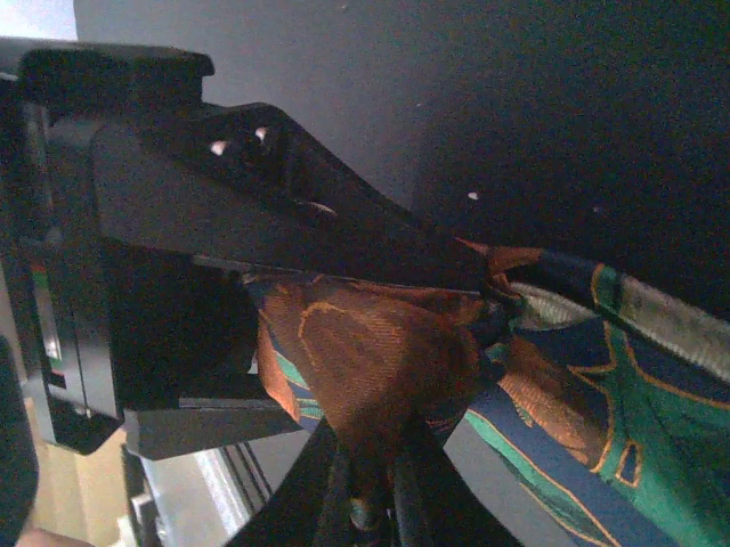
- Estimate depth: the fabric at 593,422. (Unit: cm)
- 8.5 cm
- Point 682,377 and point 378,206: which one is nearer to the camera?
- point 682,377
- Measure the fabric at 593,422 to point 383,212, straight line. (Unit: cm)
- 6.6 cm
- What's the distance from my viewpoint to point 383,212? (Unit: cm)
- 11.5 cm
